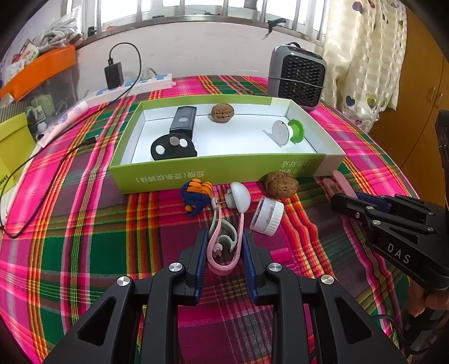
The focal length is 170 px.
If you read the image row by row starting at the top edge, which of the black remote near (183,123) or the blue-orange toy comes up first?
The black remote
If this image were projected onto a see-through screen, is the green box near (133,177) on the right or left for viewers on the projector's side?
Left
